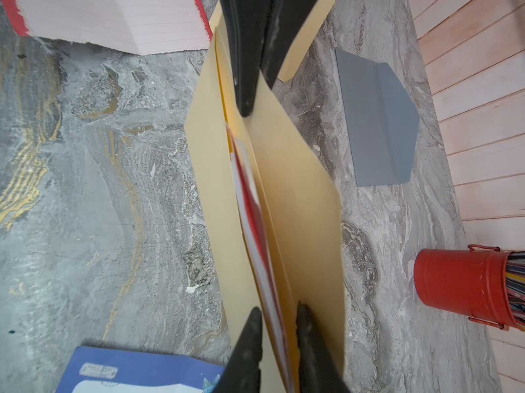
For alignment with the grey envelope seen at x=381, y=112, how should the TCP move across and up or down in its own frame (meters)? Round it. 0.18 m to the right and 0.03 m up
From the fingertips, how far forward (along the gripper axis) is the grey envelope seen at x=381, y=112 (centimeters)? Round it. 37 cm
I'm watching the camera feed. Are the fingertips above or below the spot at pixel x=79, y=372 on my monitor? above
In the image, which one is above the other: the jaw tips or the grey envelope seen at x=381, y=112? the grey envelope seen at x=381, y=112
